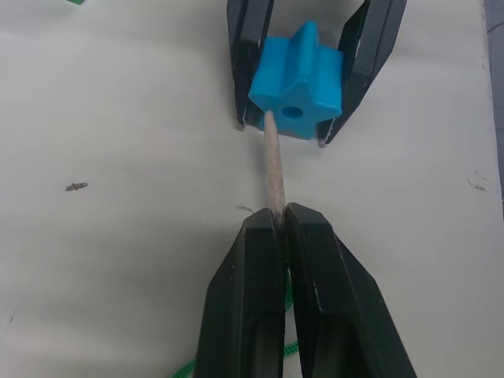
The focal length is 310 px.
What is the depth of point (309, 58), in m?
0.10
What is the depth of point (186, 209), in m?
0.12
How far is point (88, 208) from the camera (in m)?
0.12
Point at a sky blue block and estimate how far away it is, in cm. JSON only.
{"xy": [299, 82], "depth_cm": 10.1}
